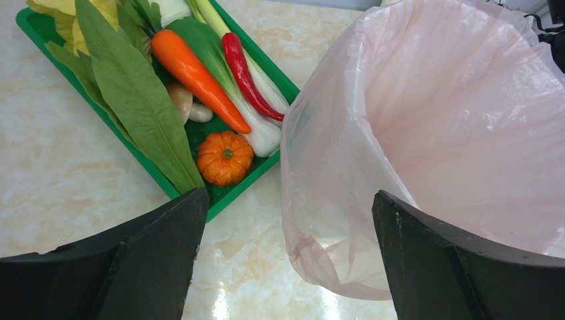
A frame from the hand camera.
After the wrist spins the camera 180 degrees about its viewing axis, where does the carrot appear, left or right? right
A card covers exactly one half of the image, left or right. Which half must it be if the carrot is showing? right
